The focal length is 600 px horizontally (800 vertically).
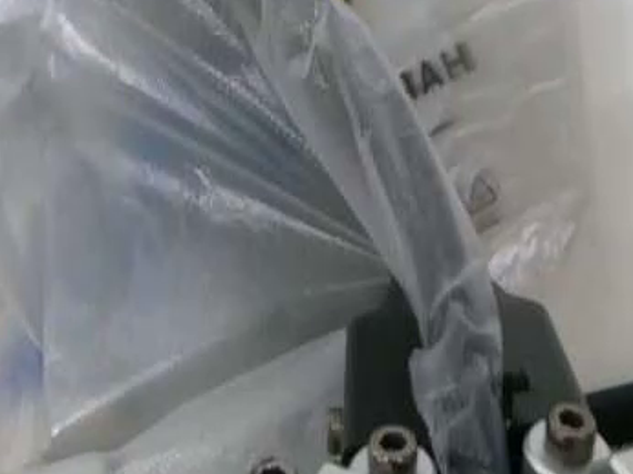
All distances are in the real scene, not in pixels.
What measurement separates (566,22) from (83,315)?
281 millimetres

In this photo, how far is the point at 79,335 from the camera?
17.6cm

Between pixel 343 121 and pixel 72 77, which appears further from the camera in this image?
pixel 72 77

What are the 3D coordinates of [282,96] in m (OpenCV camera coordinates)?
(-0.007, -0.022, 0.130)

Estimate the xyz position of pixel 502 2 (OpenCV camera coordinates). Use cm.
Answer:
(10.2, -9.5, 32.1)

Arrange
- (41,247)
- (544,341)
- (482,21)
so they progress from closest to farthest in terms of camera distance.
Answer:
(544,341) → (41,247) → (482,21)

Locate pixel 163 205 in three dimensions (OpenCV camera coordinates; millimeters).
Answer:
(-40, -6, 162)

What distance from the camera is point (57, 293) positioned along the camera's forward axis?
175 millimetres

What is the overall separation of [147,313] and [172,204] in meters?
0.026

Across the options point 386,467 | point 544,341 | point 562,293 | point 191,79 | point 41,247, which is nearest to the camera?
point 386,467

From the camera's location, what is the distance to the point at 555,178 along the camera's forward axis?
355mm

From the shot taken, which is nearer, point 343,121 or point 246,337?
point 343,121

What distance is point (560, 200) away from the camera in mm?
358

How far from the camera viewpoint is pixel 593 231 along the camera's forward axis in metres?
0.402

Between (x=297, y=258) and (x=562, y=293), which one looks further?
(x=562, y=293)

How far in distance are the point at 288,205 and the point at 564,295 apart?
34.2cm

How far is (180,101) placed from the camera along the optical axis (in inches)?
5.98

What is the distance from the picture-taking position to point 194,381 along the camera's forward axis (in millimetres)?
169

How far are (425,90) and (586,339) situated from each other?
225 mm

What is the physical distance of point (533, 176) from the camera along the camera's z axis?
0.353 m

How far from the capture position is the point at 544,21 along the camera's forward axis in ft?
1.069

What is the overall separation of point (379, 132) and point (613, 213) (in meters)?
0.343

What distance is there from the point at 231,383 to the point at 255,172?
0.046 meters
